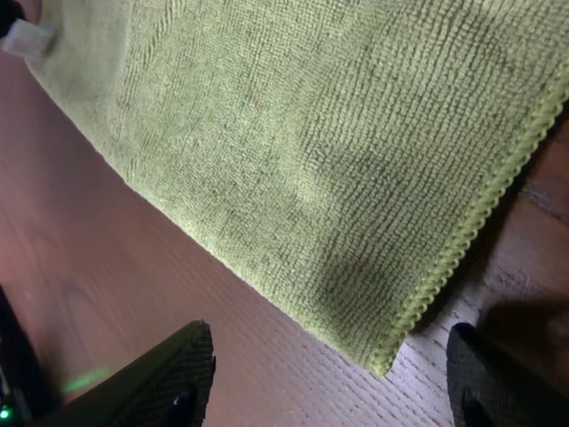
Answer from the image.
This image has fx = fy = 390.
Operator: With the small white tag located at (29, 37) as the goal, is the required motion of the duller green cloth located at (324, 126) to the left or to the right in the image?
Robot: left
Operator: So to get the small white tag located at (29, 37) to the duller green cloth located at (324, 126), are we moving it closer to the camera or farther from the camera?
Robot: closer
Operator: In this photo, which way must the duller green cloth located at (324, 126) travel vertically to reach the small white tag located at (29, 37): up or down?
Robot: up
